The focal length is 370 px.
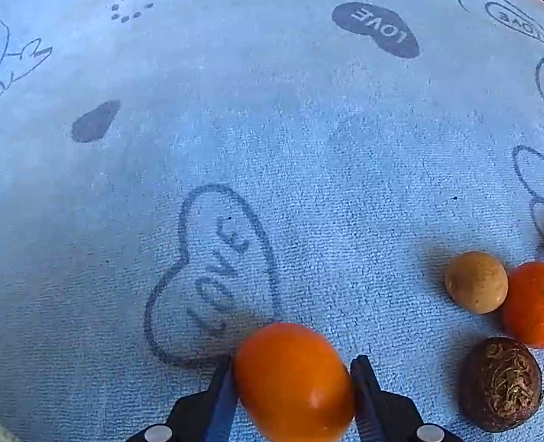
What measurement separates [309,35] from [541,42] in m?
0.27

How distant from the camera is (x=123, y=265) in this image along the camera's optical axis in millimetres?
151

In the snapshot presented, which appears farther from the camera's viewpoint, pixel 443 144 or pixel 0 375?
pixel 443 144

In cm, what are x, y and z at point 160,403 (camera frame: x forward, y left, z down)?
(12.3, 4.4, 6.9)

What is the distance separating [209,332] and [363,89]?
16.4cm

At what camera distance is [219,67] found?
21.7 cm

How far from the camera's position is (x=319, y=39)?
236 millimetres

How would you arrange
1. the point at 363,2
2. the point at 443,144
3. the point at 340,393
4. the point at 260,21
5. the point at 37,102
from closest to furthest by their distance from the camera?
1. the point at 340,393
2. the point at 443,144
3. the point at 37,102
4. the point at 260,21
5. the point at 363,2

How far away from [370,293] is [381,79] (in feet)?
0.47

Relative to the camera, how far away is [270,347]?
0.349 ft

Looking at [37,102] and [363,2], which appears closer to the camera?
[37,102]

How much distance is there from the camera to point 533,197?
6.89 inches

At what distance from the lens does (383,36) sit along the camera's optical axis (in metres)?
0.24

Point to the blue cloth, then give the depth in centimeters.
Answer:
(296, 136), 18.6 centimeters

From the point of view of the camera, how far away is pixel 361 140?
0.19 meters

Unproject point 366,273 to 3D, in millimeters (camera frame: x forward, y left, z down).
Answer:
(152, -41, 22)

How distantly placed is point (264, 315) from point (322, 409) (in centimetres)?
5.4

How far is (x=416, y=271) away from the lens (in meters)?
0.15
